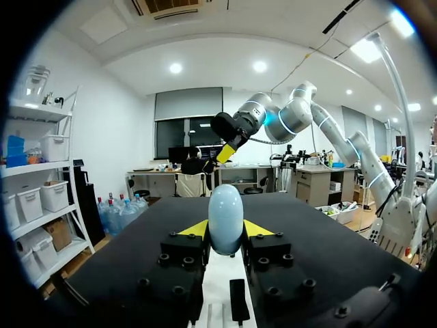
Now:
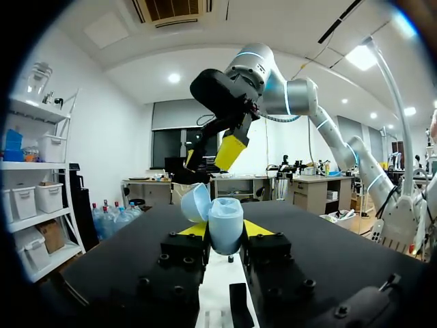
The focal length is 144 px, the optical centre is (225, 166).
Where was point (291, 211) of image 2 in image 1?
[293, 206]
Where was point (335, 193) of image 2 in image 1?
[338, 184]
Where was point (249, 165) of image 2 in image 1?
[253, 154]
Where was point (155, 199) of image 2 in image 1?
[160, 189]
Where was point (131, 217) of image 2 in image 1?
[136, 209]
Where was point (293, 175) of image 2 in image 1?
[297, 164]
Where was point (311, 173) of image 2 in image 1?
[315, 163]
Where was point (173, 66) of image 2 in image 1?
[175, 57]
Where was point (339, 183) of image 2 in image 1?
[342, 174]
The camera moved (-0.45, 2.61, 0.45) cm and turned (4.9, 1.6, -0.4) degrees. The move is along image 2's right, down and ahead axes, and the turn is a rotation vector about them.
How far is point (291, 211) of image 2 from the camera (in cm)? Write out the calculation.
Match in image 1: (293, 206)
Lens distortion: too large to triangulate
Depth ≈ 52.3 cm
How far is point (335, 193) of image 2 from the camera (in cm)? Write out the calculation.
Match in image 1: (338, 184)
Lens distortion: too large to triangulate
Depth ≈ 167.4 cm
